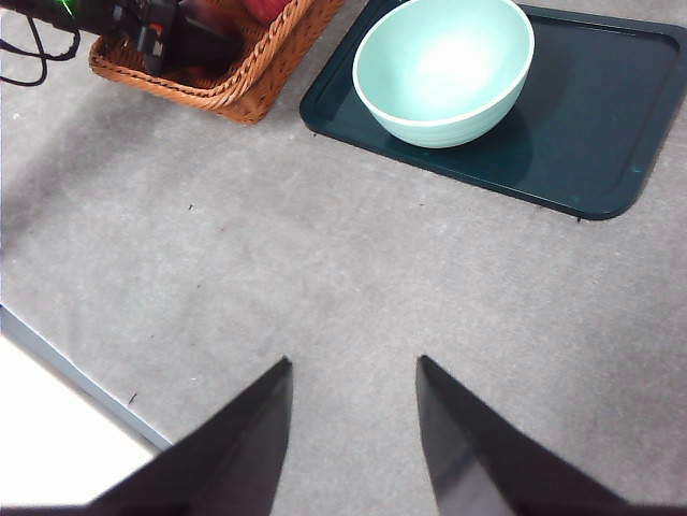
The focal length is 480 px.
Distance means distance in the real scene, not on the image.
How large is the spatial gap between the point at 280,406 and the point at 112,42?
46.7 centimetres

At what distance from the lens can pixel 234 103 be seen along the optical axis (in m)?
0.383

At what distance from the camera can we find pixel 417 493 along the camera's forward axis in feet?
0.889

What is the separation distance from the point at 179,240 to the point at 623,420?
0.333m

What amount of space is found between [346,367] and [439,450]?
21.8 centimetres

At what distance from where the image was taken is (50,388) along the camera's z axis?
37.2cm

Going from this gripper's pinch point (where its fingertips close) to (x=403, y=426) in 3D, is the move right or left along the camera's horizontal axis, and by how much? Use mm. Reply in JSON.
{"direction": "right", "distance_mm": 29}

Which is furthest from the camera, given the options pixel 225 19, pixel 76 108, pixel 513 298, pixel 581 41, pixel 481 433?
pixel 76 108

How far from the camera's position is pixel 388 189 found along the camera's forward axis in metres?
0.364

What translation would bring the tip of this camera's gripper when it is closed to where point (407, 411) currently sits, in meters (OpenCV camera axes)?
(0.032, 0.063, 0.168)

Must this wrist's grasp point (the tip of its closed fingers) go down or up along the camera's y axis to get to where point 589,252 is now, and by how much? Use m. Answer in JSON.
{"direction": "up", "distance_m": 0.032}

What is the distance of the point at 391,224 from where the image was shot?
13.74 inches

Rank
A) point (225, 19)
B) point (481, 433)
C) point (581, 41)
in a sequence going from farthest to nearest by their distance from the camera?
point (225, 19) → point (581, 41) → point (481, 433)

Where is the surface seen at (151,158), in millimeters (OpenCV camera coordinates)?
(-185, -91, 451)

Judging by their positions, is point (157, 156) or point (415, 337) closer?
point (415, 337)

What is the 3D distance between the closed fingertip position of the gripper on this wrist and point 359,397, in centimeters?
18.9

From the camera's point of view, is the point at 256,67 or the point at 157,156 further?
the point at 157,156

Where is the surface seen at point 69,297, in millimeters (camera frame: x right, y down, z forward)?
(-236, 34, 406)

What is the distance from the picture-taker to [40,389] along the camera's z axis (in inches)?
14.76

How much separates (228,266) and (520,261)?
0.697 feet

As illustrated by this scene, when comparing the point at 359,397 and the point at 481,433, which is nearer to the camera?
the point at 481,433

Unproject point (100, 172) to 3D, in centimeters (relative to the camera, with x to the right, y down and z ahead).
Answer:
(-23.9, -8.0, 46.2)

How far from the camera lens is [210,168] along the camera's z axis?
424 millimetres

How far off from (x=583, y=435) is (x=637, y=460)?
0.087ft

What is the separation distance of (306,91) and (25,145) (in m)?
0.320

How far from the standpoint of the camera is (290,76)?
444 mm

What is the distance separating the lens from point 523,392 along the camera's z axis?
278 millimetres
